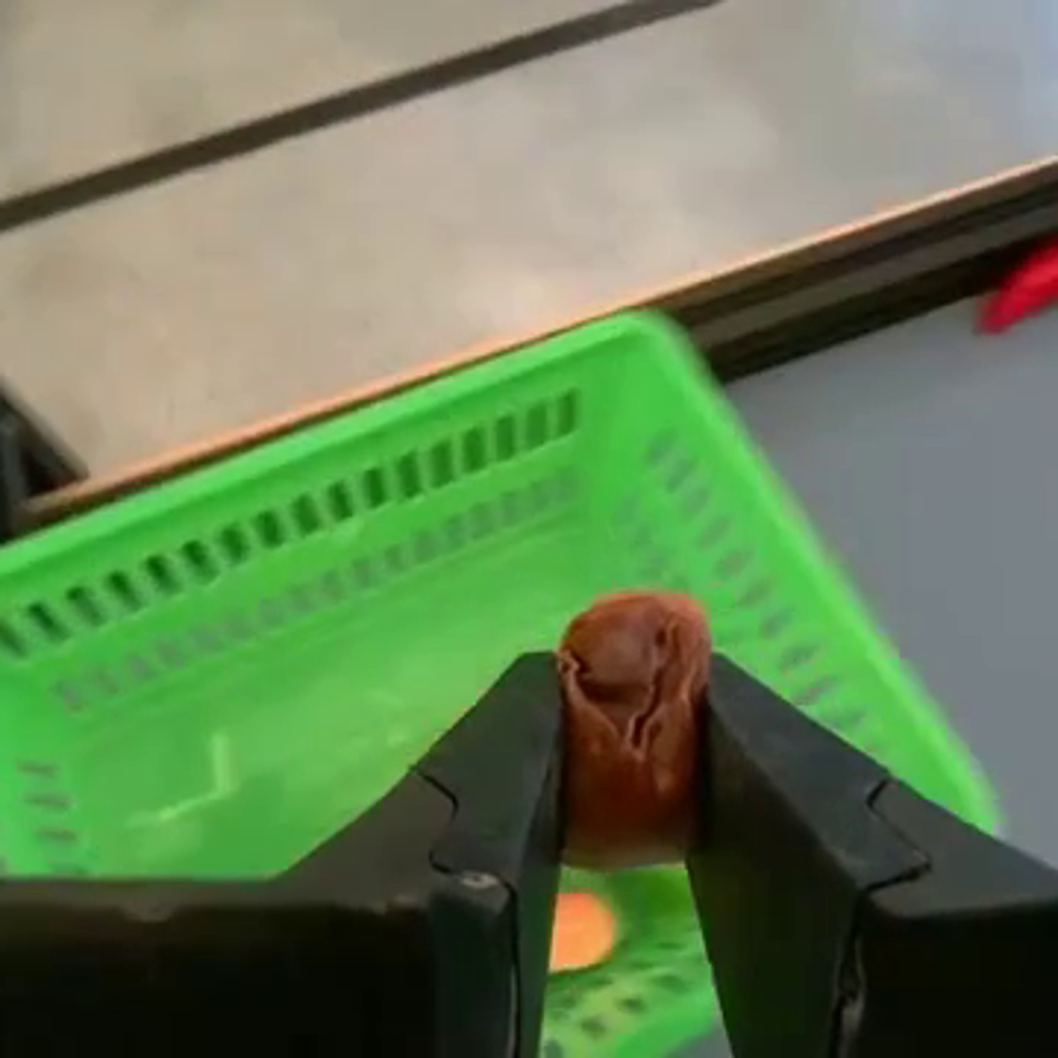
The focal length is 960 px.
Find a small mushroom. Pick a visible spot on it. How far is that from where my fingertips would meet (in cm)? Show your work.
Where the fingertips would meet: at (620, 704), depth: about 11.0 cm
Small mushroom: at (636, 645), depth: about 9.5 cm
Ahead = object depth - fingertip depth = 9.5 - 11.0 = -1.5 cm
Right of the fingertips: about 0.0 cm
Down from the fingertips: about -0.8 cm
Distance = sqrt(ahead^2 + right^2 + down^2) = sqrt((-1.5)^2 + 0.0^2 + (-0.8)^2) = 1.7 cm
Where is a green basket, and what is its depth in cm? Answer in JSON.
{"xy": [154, 689], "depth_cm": 19.8}
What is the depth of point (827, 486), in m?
0.234
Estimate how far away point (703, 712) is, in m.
0.091
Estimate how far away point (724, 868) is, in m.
0.082
